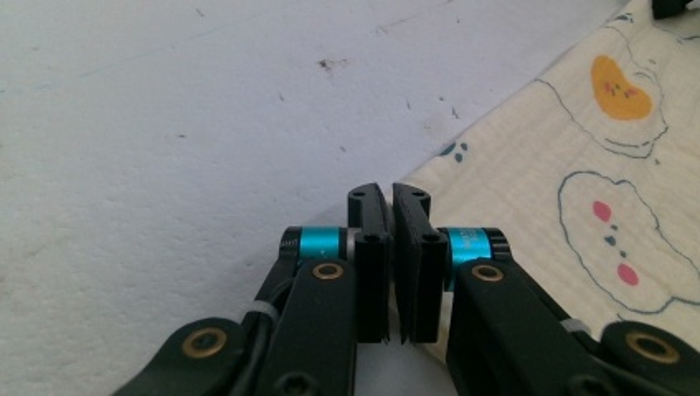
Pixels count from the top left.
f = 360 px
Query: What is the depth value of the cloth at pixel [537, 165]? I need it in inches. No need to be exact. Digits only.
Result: 6
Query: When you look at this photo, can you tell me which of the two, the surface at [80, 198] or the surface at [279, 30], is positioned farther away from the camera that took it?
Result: surface at [279, 30]
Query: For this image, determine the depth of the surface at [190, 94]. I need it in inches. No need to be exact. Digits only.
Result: 5
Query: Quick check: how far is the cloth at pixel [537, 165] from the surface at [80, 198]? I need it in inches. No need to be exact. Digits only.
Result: 6
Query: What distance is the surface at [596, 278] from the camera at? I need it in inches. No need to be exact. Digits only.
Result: 4
